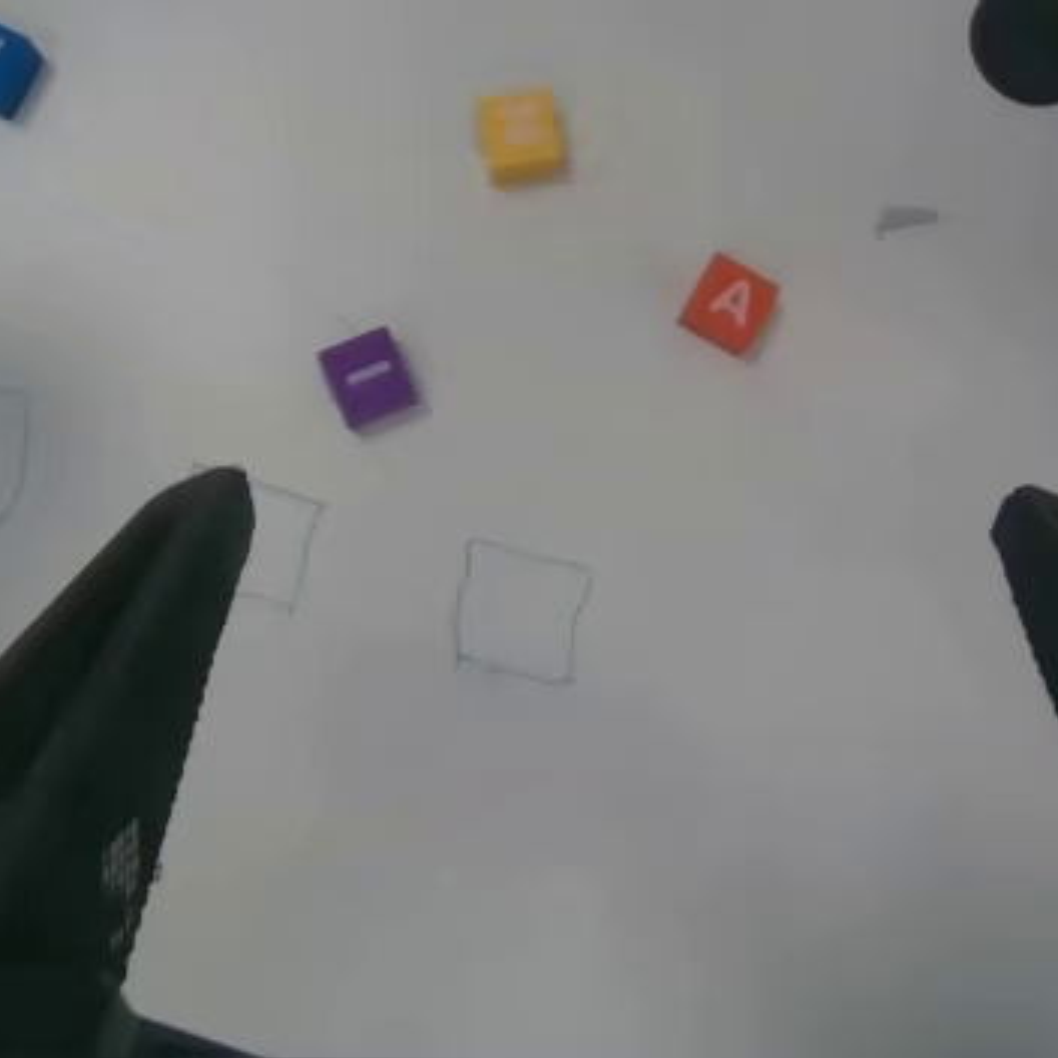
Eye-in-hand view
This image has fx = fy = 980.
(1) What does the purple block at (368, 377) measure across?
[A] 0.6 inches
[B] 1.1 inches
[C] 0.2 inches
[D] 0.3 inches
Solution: [B]
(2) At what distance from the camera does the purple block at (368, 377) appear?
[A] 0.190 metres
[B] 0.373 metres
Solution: [B]
